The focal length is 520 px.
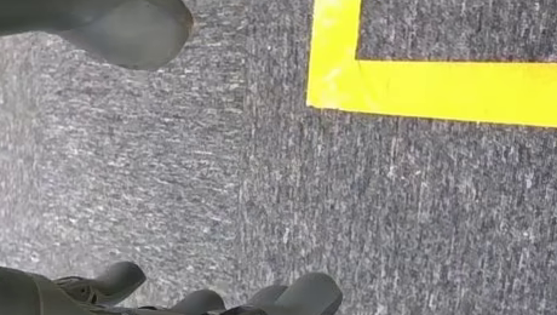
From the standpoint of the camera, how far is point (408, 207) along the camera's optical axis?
2.015 feet

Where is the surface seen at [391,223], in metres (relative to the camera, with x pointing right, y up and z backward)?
(0.128, -0.077, -0.625)

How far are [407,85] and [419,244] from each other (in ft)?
0.58

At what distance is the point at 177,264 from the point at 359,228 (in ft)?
1.03

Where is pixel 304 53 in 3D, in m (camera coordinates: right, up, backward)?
(0.029, 0.126, -0.663)

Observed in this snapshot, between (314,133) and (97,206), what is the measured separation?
0.45 metres

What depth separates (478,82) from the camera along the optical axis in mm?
567

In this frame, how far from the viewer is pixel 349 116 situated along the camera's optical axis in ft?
2.10

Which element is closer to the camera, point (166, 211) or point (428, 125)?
point (428, 125)

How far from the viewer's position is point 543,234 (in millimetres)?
549

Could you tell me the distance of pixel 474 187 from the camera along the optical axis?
0.58 m

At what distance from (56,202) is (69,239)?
0.08 m

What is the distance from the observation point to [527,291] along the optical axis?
559mm

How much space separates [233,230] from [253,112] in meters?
0.17

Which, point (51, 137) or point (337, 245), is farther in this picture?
point (51, 137)

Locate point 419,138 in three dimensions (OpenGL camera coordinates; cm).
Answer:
(15.0, 1.9, -60.1)

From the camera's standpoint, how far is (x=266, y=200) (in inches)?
27.95

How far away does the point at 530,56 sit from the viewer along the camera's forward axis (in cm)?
54.2

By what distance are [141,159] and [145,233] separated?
12.4 centimetres

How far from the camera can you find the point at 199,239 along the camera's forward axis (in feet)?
2.56
